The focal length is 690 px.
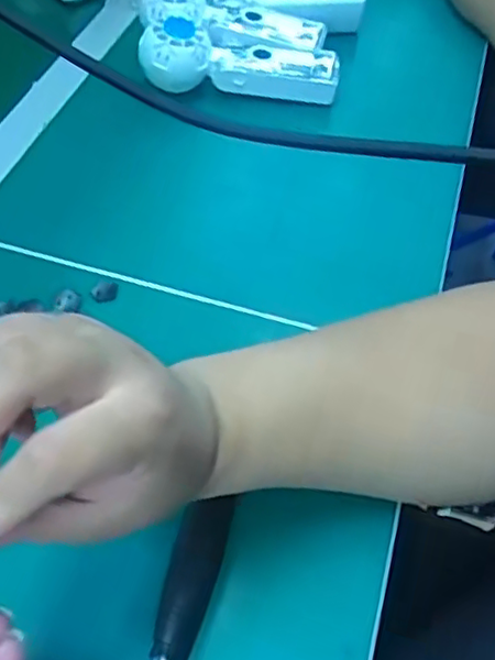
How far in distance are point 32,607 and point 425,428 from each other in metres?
0.211

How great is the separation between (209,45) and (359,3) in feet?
0.534

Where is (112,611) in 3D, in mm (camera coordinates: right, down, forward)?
(-65, 135, 333)

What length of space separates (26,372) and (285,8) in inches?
20.27

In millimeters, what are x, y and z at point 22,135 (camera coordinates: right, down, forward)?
(-160, -138, 476)

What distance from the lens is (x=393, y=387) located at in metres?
0.349

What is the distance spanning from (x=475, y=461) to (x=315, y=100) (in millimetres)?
354

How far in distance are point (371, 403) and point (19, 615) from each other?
196 millimetres

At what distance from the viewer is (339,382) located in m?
0.340

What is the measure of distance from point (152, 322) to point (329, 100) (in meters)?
0.267

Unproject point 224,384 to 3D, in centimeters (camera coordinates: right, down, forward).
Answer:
(-1.1, 2.5, 31.7)

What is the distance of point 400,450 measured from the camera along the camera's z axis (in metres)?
0.360

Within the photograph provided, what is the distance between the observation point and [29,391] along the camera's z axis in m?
0.218

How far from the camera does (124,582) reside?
1.109ft

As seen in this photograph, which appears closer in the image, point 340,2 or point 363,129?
point 340,2

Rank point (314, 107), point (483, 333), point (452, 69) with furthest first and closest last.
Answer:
1. point (452, 69)
2. point (314, 107)
3. point (483, 333)

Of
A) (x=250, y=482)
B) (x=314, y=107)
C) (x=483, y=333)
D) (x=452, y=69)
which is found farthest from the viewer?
(x=452, y=69)

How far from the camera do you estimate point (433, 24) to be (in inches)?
26.69

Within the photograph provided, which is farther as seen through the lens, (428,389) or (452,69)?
(452,69)

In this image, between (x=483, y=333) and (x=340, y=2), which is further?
(x=340, y=2)

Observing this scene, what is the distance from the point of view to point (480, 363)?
1.173ft

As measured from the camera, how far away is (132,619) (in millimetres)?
334

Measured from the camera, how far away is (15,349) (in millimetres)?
219
